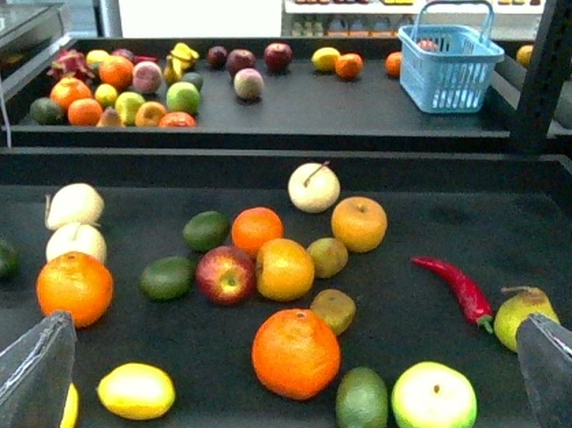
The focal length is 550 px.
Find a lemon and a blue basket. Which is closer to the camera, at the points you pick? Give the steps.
Lemon: pixel (135, 391), depth ≈ 57.3 cm
Blue basket: pixel (445, 81), depth ≈ 135.4 cm
Depths: 57.3 < 135.4
Closer: lemon
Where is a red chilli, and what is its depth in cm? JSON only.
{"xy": [475, 307], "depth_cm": 70.9}
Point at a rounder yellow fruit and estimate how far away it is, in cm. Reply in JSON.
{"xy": [324, 60], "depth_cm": 171.9}
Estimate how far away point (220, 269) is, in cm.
72.3
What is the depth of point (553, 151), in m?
1.068
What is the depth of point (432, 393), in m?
0.547
